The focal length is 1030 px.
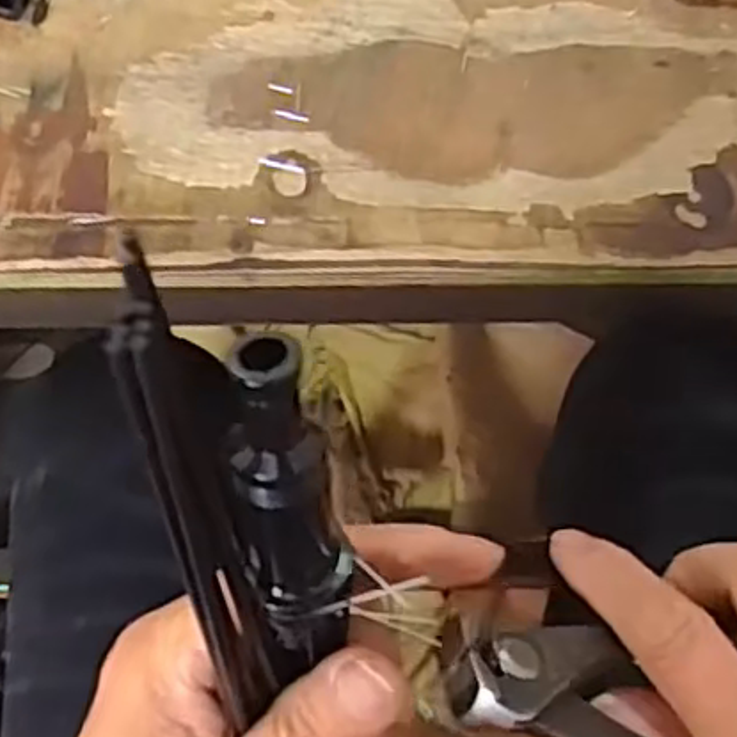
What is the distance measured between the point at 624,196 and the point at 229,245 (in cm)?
16.1

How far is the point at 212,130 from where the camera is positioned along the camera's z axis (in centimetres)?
43.4

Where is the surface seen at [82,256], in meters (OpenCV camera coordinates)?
(-0.112, -0.044, 0.413)

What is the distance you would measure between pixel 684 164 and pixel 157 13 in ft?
0.785

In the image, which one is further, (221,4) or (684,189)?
(221,4)

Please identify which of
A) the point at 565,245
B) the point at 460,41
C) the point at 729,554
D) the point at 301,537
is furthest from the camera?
the point at 460,41

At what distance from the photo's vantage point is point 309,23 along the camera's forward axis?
1.499ft

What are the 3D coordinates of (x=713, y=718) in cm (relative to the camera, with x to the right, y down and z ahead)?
(7.9, 8.1, 23.6)

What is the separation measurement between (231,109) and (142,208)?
59 mm

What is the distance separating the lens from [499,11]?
459 millimetres

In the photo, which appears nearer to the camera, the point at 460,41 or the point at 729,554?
the point at 729,554

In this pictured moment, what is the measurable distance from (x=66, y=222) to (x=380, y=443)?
26.71 inches

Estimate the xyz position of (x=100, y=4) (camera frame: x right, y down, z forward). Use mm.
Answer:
(-118, -161, 461)

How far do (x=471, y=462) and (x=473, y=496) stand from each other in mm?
32

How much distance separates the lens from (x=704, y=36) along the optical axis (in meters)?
0.452

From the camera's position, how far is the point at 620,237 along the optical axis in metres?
0.409

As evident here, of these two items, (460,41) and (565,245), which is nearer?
(565,245)

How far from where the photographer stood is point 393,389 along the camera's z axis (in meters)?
1.061

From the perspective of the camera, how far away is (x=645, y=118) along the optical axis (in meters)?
0.435

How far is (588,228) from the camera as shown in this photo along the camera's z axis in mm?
412

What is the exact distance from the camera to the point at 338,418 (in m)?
1.127

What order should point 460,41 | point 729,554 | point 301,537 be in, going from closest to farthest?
point 301,537 < point 729,554 < point 460,41

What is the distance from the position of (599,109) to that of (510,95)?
39 millimetres
